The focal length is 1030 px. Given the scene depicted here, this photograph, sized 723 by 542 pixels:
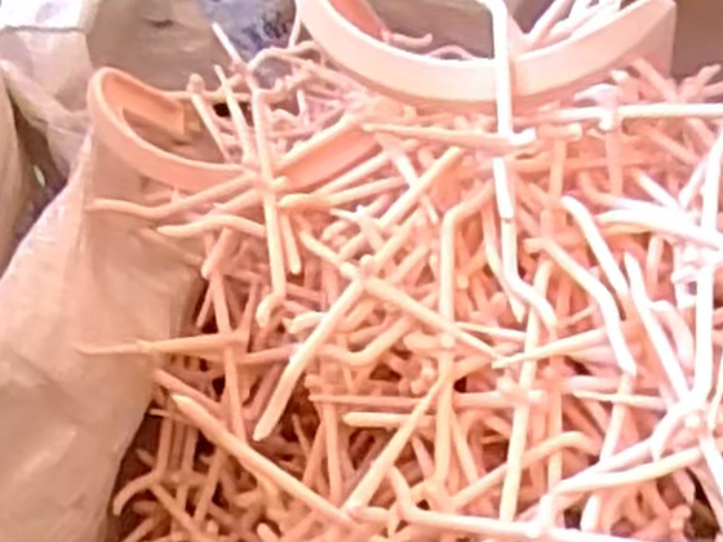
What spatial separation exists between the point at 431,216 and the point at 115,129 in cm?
17.9

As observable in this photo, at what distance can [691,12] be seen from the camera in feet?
1.757

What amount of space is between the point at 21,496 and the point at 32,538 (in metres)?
0.022

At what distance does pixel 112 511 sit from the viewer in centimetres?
53.3

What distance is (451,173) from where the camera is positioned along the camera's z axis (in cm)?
44.5

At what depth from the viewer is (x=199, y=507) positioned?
0.546 m

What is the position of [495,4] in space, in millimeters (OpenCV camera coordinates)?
(52, -101, 398)

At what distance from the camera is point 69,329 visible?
0.434 m

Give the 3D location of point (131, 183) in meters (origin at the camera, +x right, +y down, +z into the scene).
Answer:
(-0.112, -0.041, 0.520)

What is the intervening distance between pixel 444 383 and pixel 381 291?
0.046 m

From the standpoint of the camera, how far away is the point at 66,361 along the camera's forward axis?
42.7 cm

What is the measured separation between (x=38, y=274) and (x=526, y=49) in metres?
0.222

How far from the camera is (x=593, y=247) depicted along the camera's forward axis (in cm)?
41.5

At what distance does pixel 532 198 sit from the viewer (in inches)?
17.09

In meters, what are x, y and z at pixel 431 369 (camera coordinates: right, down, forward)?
(0.029, 0.040, 0.413)

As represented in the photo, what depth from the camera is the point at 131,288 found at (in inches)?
19.69
